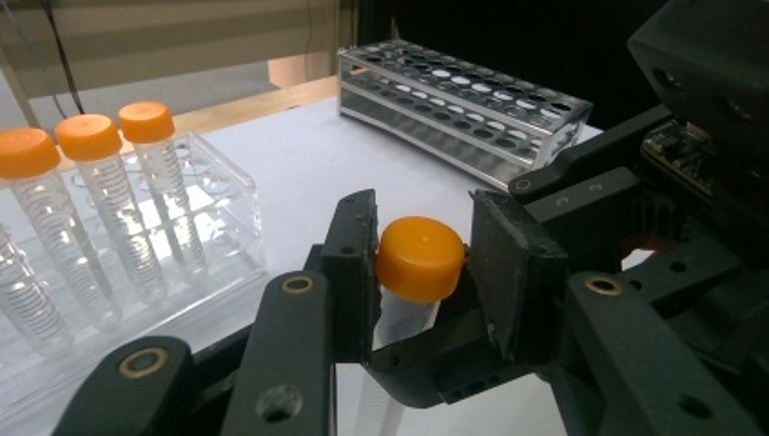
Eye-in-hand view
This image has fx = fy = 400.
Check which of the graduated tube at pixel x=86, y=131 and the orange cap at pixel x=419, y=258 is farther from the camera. graduated tube
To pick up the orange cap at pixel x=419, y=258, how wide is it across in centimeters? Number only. 1.9
